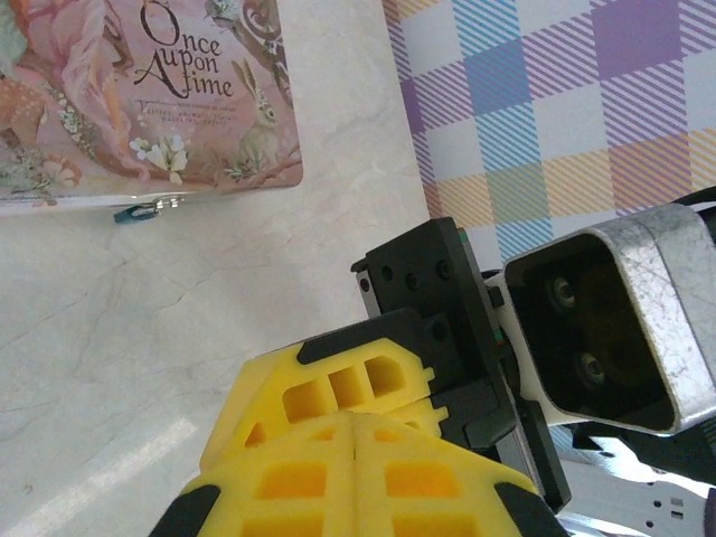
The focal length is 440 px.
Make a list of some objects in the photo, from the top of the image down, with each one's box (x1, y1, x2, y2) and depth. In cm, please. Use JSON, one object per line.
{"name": "checkered tablecloth", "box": [384, 0, 716, 268], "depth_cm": 64.2}
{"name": "pink book-shaped case", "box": [0, 0, 302, 213], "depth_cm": 25.1}

